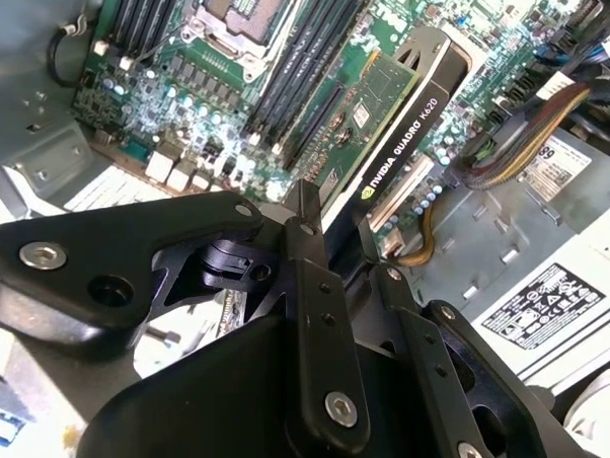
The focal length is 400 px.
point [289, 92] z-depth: 0.33m
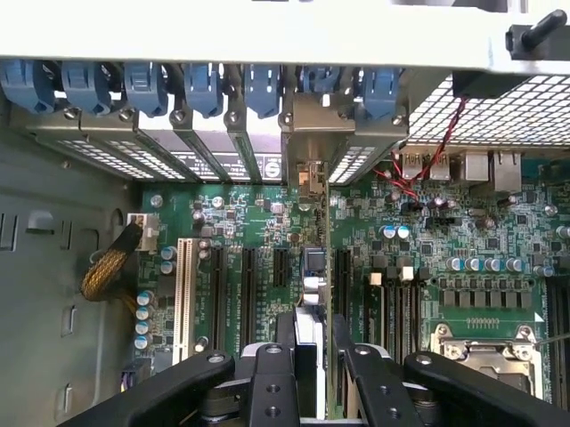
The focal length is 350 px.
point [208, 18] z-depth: 0.09m
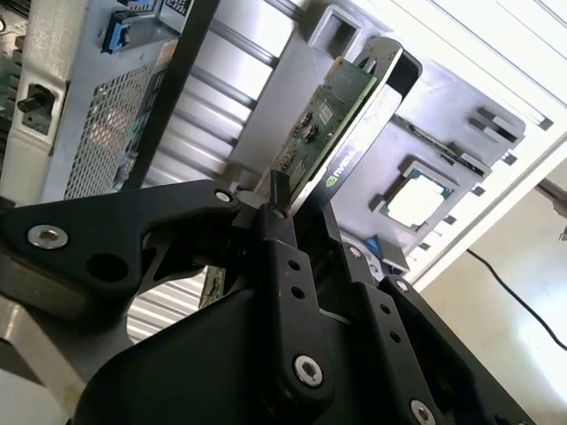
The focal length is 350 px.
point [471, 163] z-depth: 0.30m
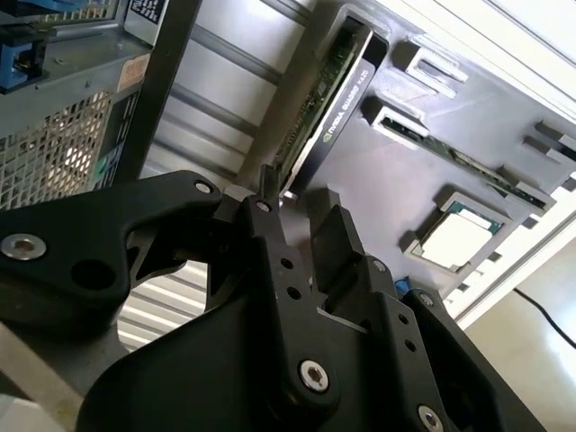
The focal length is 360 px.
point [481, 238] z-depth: 0.27m
